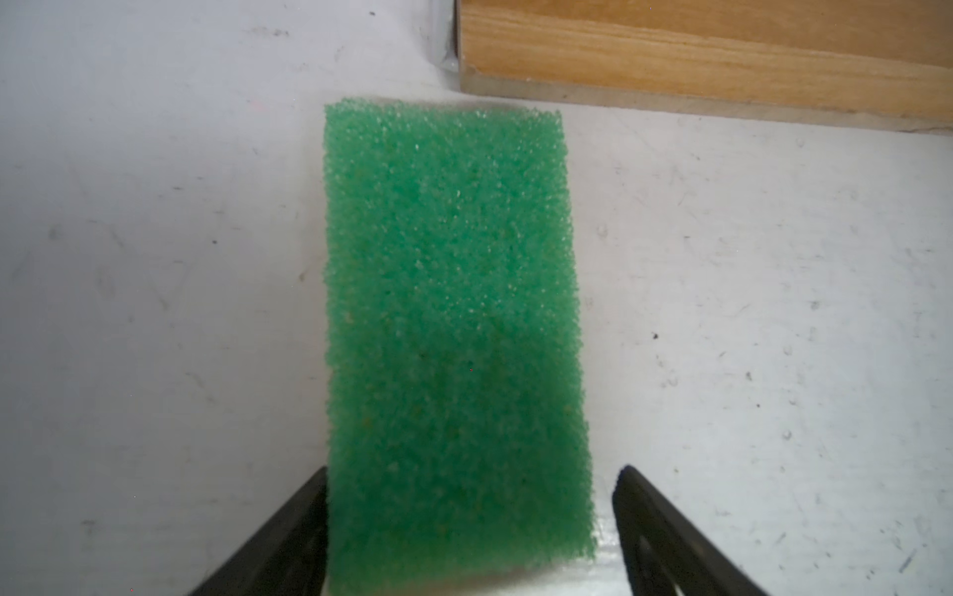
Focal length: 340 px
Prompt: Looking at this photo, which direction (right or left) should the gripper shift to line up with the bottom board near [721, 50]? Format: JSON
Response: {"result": "right"}

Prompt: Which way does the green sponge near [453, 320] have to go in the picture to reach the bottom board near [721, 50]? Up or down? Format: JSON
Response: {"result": "up"}

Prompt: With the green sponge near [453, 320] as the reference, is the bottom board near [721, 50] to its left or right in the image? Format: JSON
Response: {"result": "right"}

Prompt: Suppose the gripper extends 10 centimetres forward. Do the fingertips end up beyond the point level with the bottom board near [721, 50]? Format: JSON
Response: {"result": true}

